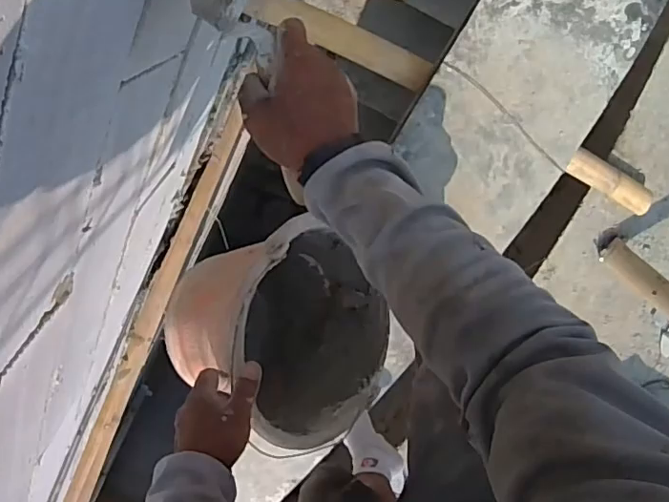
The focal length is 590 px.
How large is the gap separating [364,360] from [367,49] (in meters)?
0.55

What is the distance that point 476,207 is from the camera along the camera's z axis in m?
1.09

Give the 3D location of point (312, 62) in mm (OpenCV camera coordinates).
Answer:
(-14, -139, 419)

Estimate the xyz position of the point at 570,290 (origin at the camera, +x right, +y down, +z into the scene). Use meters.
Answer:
(0.556, 0.098, 1.304)

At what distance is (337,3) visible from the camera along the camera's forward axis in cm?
208.4

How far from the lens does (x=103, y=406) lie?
112.5 cm

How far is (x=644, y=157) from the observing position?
1.14 meters

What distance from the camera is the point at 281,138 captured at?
41.4 cm

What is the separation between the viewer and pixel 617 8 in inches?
35.27

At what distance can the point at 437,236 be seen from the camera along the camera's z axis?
1.244 ft

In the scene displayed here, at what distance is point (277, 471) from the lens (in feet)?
4.84

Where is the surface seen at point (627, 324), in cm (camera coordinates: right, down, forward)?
(72.9, 18.8, 131.9)

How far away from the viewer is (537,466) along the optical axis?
259 millimetres

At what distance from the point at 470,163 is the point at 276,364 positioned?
1.683 ft
